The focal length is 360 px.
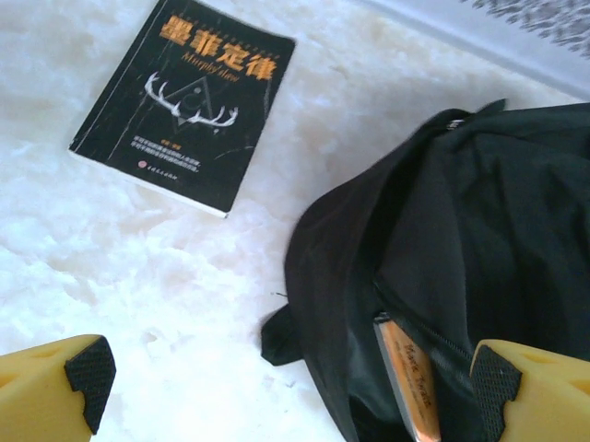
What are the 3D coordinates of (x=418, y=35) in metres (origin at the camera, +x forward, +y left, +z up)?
(0.497, -0.180, 0.261)

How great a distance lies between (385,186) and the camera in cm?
30.0

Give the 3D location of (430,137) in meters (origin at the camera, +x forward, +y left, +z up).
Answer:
(0.313, -0.123, 0.075)

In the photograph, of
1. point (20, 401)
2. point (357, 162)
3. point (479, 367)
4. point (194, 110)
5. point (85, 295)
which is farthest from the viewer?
point (357, 162)

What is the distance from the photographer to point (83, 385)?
0.08m

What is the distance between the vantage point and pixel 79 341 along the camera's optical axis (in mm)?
86

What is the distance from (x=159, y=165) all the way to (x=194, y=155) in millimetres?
32

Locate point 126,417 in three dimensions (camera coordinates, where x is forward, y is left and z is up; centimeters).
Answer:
(27.7, 12.5, -15.0)

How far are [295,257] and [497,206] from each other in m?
0.18

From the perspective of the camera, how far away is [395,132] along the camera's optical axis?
437 mm

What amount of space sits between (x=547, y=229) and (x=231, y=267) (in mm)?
280

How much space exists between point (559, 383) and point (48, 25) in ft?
1.46

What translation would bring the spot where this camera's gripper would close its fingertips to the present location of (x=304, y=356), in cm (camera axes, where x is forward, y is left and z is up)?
(22.9, -1.3, -8.4)

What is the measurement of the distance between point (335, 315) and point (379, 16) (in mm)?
420

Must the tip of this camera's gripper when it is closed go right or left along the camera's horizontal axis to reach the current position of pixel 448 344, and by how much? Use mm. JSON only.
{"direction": "right", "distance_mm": 101}

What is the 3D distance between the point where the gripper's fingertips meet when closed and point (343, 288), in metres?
0.16

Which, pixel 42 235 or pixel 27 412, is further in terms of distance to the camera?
pixel 42 235

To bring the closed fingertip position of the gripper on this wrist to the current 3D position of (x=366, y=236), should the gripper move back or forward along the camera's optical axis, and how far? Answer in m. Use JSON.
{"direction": "forward", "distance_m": 0.200}

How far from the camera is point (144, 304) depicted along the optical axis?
30.2 cm

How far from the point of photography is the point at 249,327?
0.32 metres

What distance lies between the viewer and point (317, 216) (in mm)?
343

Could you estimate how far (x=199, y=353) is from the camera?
306 mm

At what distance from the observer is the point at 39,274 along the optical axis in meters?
0.28

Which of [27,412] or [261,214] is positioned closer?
[27,412]

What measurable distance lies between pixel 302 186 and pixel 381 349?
0.17 meters

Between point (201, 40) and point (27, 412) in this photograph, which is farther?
point (201, 40)

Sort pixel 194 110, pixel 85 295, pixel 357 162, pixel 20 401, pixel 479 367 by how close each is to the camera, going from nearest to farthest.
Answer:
pixel 20 401
pixel 479 367
pixel 85 295
pixel 194 110
pixel 357 162
